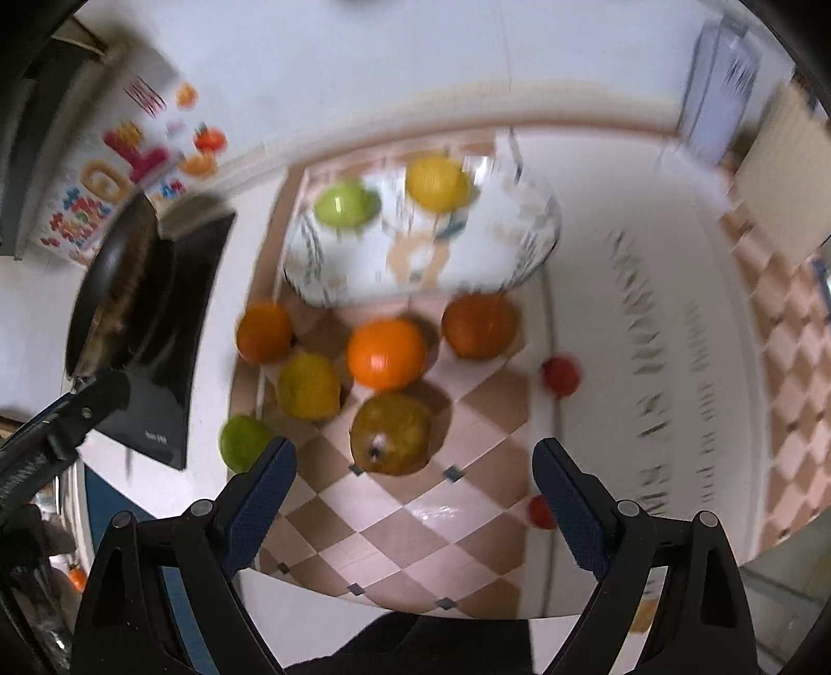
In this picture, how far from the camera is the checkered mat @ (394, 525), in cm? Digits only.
24.4
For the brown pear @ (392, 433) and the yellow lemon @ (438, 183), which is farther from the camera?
yellow lemon
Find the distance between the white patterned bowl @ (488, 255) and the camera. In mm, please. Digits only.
276
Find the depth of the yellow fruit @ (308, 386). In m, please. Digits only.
0.248
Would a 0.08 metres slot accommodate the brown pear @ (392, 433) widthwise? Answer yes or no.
yes
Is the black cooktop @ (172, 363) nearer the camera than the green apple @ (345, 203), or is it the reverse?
green apple
